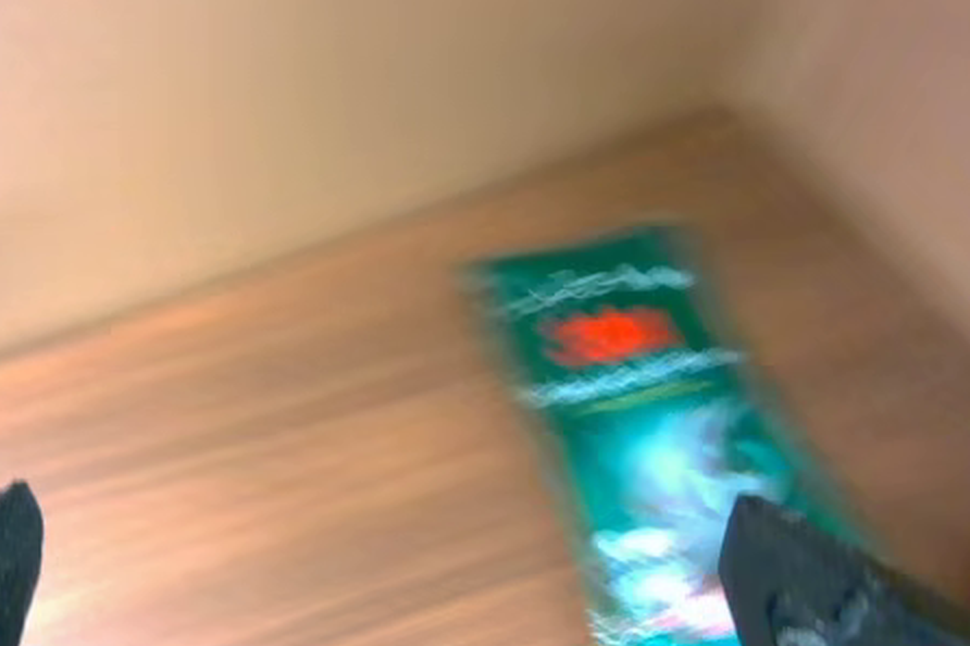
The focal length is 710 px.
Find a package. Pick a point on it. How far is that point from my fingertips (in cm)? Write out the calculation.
Where the fingertips would meet: at (381, 526), depth ~ 9.5 cm
Package: at (666, 440), depth ~ 39.5 cm
Ahead = object depth - fingertip depth = 39.5 - 9.5 = 30.0 cm
Right of the fingertips ~ 16.0 cm
Down from the fingertips ~ 6.2 cm
Total distance = sqrt(ahead**2 + right**2 + down**2) = sqrt(30.0**2 + 16.0**2 + 6.2**2) = 34.6 cm
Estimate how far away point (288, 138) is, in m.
0.42
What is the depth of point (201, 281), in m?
0.50
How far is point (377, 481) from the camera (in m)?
0.41
